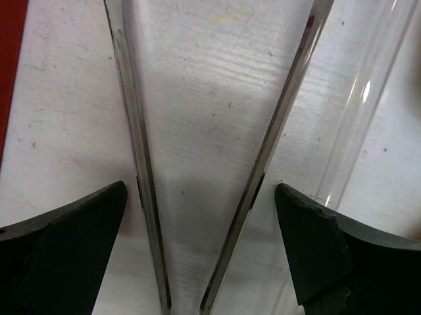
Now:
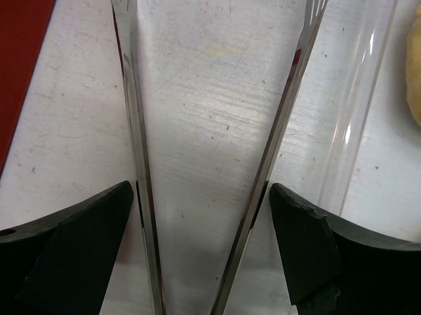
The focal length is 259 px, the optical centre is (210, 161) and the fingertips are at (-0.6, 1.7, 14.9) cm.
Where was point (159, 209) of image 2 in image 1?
[159, 185]
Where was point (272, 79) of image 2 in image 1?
[279, 51]
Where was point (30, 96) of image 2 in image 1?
[22, 68]
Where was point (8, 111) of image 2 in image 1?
[1, 86]
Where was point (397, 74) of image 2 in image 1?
out of view
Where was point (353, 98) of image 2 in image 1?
[369, 73]
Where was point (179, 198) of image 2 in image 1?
[179, 175]
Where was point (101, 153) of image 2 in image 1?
[99, 129]
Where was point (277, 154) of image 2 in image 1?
[280, 136]
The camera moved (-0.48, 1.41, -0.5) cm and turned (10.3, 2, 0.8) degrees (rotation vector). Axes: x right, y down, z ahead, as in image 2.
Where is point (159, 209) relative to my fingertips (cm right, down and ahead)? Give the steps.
In image 1: (159, 185)
Lens distortion: small
Without the rotation = (159, 185) rotated by (-10.3, -2, -0.8) degrees = (148, 234)
Shift in y = 234 − 209 = 25 px
Pixels from centre = 234 − 161 = 73 px
Depth = (focal length × move down − pixels from centre × move ahead) / shift = (259 × 1.41 − 73 × (-0.5)) / 25 = (365.19 − (-36.5)) / 25 = 401.69 / 25 = 16.1 cm
Right of the camera = (x − centre x) × depth / focal length = (159 − 210) × 16.1 / 259 = -3.2 cm
Down from the camera = (y − centre y) × depth / focal length = (209 − 161) × 16.1 / 259 = 3.0 cm
Offset = (right, down, depth) − fingertips = (-3.2, 3.0, 16.1) − (-0.6, 1.7, 14.9) = (-2.6, 1.3, 1.2) cm
Between the fingers? maybe
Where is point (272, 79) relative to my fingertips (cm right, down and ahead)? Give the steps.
In image 1: (279, 51)
Lens distortion: small
Without the rotation = (279, 51) rotated by (-10.3, -2, -0.8) degrees = (265, 102)
Shift in y = 102 − 79 = 23 px
Pixels from centre = 102 − 161 = -59 px
Depth = (focal length × move down − pixels from centre × move ahead) / shift = (259 × 1.41 − (-59) × (-0.5)) / 23 = (365.19 − 29.5) / 23 = 335.69 / 23 = 14.6 cm
Right of the camera = (x − centre x) × depth / focal length = (272 − 210) × 14.6 / 259 = 3.5 cm
Down from the camera = (y − centre y) × depth / focal length = (79 − 161) × 14.6 / 259 = -4.6 cm
Offset = (right, down, depth) − fingertips = (3.5, -4.6, 14.6) − (-0.6, 1.7, 14.9) = (4.1, -6.3, -0.3) cm
Between the fingers? no
